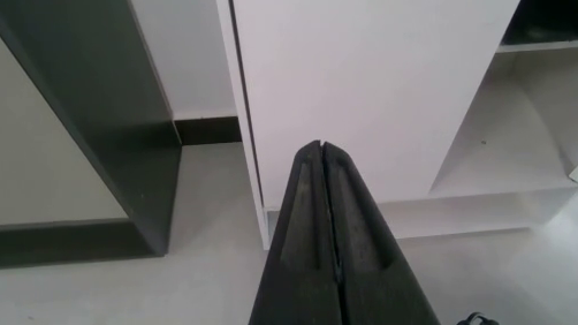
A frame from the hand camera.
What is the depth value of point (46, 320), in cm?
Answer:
~43.6 cm
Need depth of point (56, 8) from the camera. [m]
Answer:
~0.281 m
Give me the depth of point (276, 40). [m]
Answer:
~0.245 m
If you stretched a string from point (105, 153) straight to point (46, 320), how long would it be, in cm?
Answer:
~24.8 cm
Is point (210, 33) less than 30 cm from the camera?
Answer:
No
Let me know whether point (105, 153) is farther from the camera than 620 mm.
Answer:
No
